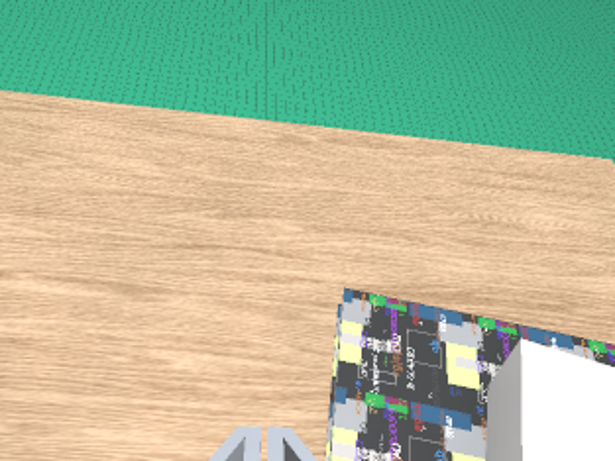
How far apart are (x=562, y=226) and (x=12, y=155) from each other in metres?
0.418

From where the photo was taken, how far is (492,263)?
1.638 feet

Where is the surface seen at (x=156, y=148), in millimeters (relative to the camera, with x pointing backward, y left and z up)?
(-516, 117, 64)

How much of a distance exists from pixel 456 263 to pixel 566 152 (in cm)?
189.1

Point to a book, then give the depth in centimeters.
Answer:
(441,436), 37.5 centimeters

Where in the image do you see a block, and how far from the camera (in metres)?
[559, 448], 0.327 metres

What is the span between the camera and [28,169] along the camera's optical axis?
47.5 centimetres

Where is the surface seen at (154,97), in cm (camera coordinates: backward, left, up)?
(-202.9, 46.7, 40.8)

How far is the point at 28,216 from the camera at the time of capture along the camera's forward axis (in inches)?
17.58

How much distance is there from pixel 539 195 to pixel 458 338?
194mm

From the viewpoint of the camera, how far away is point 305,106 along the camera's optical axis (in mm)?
2134

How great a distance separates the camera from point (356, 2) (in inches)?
105.03

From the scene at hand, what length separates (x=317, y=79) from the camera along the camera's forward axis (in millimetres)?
2251

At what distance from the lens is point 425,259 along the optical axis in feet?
1.606

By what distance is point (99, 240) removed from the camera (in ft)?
1.459
